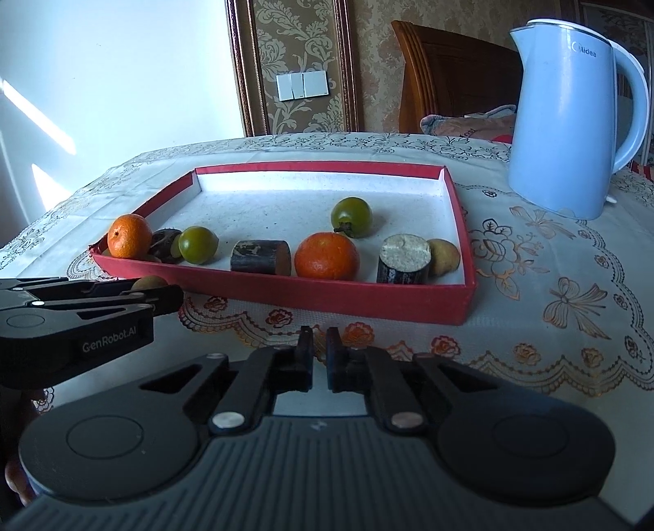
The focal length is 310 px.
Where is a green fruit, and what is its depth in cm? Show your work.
Location: (350, 214)
Opposite edges: (330, 217), (372, 217)
Size in the image = 372 - 330 = 42 px
True size ≈ 3.4 cm
Distance = focal length · true size / size in the image = 310 · 3.4 / 42 = 25.1 cm
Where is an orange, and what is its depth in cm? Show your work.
Location: (325, 255)
Opposite edges: (295, 253), (359, 257)
Size in the image = √((359 - 295)² + (257 - 253)²) = 64 px
True size ≈ 4.2 cm
Distance = focal length · true size / size in the image = 310 · 4.2 / 64 = 20.3 cm
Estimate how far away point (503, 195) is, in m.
0.31
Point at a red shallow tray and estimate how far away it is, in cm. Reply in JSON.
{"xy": [430, 303], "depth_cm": 16.2}
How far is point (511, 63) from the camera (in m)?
1.18
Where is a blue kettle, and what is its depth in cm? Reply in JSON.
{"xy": [564, 161], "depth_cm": 24.6}
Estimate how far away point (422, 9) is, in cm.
92.9
